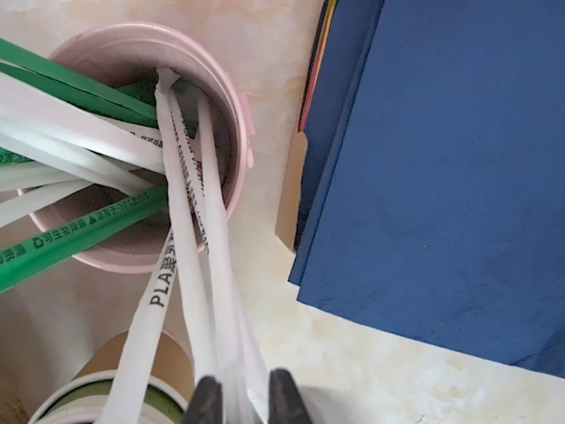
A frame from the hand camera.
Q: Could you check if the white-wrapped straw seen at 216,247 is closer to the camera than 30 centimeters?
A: Yes
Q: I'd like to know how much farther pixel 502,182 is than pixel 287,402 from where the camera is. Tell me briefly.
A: Pixel 502,182 is 17 centimeters farther back.
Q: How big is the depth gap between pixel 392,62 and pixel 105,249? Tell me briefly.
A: 5 centimeters behind.
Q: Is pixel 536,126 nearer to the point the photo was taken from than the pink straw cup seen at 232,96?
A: No
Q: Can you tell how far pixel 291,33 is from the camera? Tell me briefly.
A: Pixel 291,33 sits about 29 centimeters away.
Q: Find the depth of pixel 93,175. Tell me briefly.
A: I'd say 18 centimeters.
